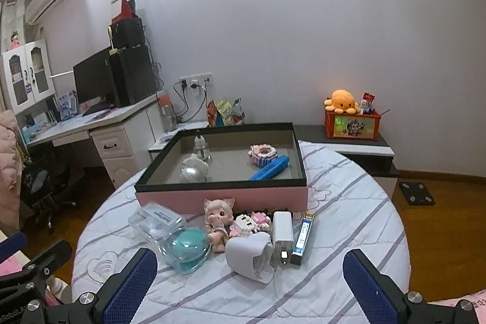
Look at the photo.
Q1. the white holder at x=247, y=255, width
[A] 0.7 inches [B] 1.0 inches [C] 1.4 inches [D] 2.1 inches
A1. D

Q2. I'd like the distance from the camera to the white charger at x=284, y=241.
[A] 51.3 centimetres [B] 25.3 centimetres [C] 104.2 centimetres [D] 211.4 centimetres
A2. B

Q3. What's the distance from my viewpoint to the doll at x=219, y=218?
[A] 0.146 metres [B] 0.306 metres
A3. B

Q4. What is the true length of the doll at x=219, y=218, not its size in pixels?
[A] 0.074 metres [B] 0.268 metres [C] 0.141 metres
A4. A

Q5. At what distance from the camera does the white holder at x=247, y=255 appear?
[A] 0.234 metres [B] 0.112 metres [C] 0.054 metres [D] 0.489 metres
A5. A

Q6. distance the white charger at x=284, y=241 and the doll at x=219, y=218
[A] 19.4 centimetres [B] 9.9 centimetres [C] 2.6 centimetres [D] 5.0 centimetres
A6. B

